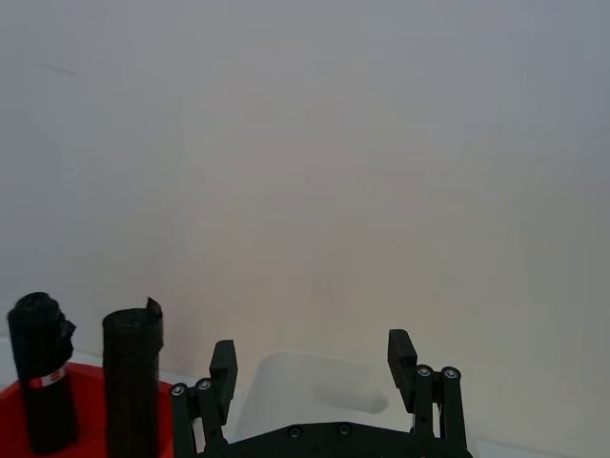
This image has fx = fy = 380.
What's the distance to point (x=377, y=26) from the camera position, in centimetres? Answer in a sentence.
The distance between the lens and point (x=377, y=26) is 33.7 cm.
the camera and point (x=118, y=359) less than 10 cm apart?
no
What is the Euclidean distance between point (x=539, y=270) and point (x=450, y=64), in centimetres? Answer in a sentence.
distance from point (x=539, y=270) to point (x=450, y=64) is roughly 22.7 cm
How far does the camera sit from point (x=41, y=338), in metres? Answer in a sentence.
Along the camera's viewing axis, point (x=41, y=338) is 0.323 m out.
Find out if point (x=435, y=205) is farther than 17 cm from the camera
yes
